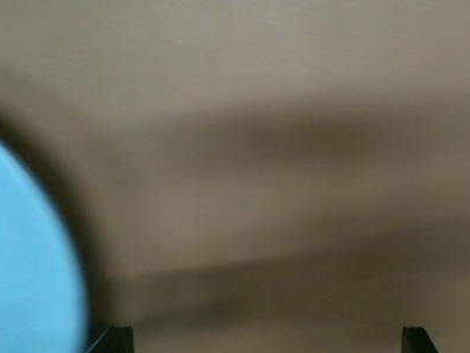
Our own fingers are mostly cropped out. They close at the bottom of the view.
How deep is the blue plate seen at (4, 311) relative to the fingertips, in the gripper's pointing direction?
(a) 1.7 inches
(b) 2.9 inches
(a) 1.7 inches

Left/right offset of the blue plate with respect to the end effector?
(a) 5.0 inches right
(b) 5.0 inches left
(b) 5.0 inches left

